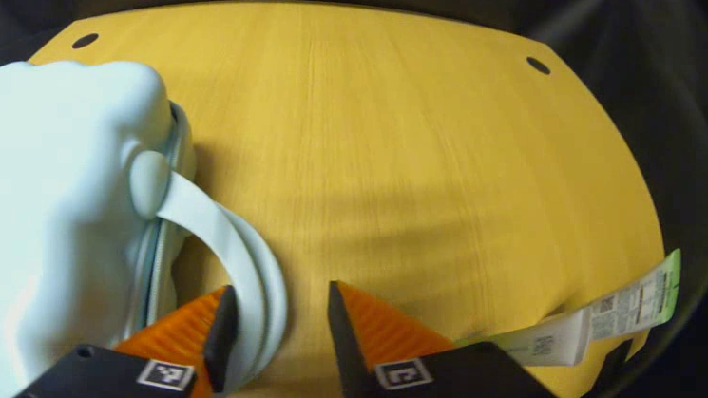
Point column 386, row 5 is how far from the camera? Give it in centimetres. 42.0
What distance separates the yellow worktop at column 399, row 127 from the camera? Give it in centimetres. 27.5
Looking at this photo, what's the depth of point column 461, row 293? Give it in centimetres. 20.9
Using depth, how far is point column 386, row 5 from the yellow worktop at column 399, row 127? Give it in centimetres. 32.7
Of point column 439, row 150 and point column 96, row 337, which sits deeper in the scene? point column 439, row 150
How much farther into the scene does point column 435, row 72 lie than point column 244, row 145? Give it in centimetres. 10.4
